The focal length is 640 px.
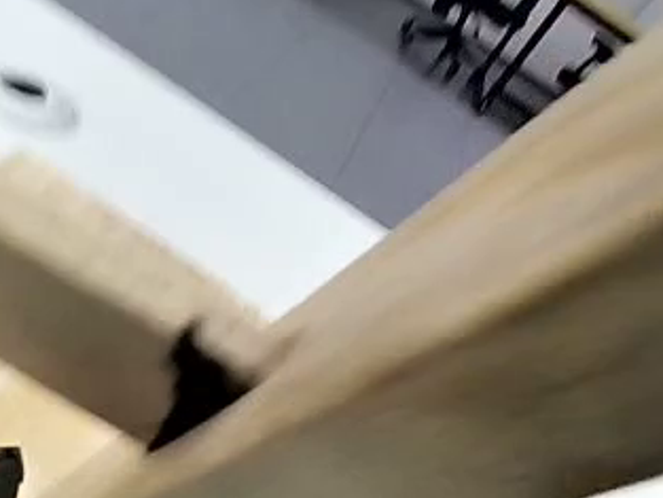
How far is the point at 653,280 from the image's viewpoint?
50 mm

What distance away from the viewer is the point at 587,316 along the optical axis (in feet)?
0.17

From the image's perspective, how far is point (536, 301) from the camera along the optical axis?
52mm

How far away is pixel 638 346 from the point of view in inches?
2.07

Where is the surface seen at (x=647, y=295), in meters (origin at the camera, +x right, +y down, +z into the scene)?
(0.022, 0.004, 0.050)

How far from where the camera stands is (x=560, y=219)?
0.06 m

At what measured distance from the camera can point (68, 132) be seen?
16.23 inches

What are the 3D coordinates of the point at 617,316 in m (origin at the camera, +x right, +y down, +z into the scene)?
(0.021, 0.005, 0.051)

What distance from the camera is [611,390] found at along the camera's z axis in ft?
0.18

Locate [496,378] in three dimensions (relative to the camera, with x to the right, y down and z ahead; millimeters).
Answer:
(13, 11, 55)

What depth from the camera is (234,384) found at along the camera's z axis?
0.07 meters

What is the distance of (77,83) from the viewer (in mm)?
459
